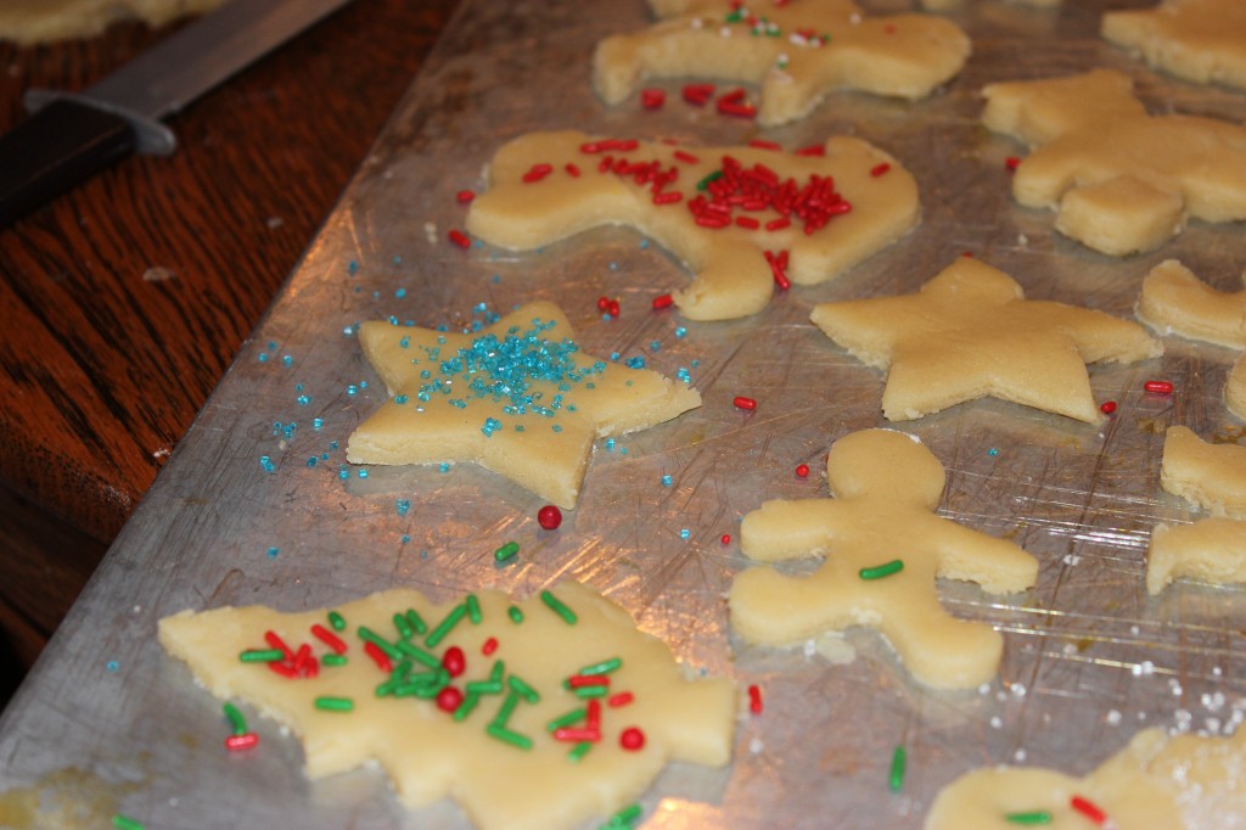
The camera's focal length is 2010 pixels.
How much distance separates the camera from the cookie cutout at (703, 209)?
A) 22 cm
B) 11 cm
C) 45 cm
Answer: C) 45 cm
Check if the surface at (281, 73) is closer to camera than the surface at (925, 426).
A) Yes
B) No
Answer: B) No
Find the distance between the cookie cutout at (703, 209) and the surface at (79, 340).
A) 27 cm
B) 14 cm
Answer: B) 14 cm
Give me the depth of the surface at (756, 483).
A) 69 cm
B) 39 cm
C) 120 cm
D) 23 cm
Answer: B) 39 cm
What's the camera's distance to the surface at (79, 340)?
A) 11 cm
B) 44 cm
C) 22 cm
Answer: B) 44 cm
